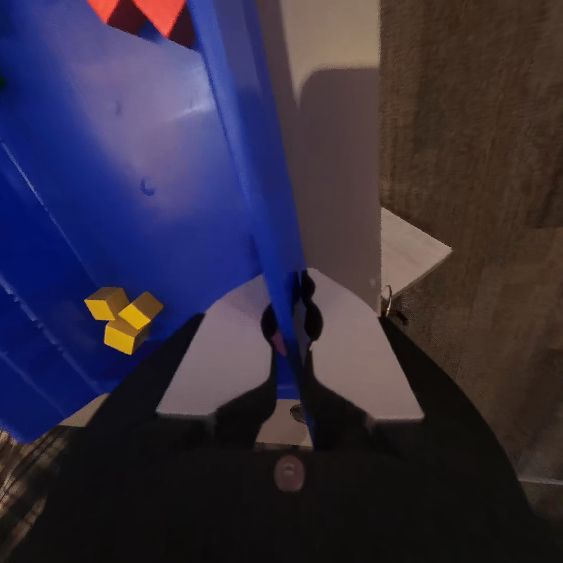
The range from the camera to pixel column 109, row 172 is 7.0 inches.
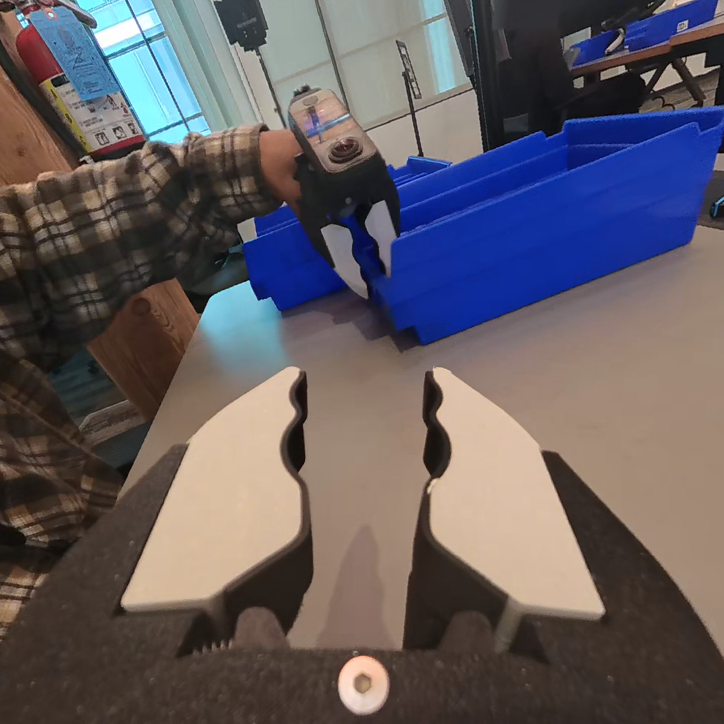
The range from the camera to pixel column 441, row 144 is 197.4 inches.
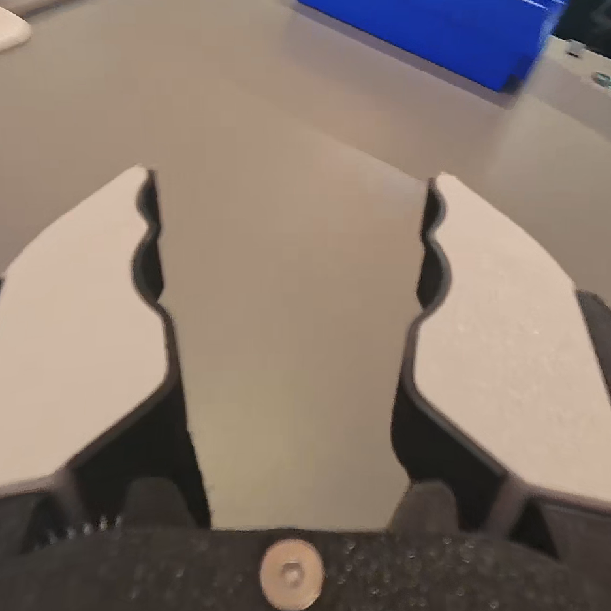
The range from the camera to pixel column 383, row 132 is 18.4 inches.
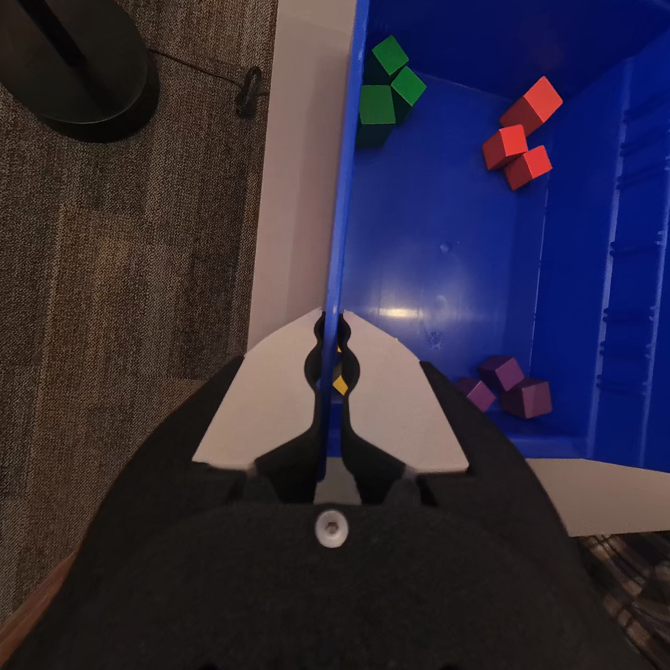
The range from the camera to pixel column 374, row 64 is 7.6 inches.
